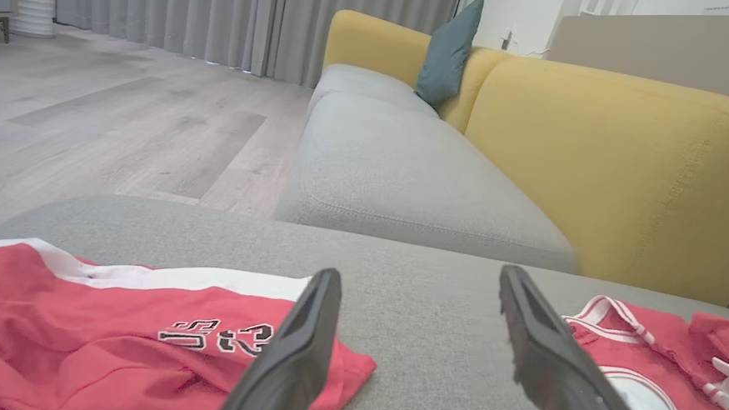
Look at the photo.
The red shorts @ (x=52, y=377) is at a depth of 22.0 centimetres.
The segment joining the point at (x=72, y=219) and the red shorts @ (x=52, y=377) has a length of 22.7 centimetres.
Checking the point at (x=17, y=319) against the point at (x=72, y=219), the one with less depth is the point at (x=17, y=319).
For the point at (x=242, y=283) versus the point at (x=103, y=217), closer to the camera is the point at (x=242, y=283).
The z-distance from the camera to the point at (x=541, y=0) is 194.3 centimetres.
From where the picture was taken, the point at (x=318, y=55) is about 363.3 centimetres away.
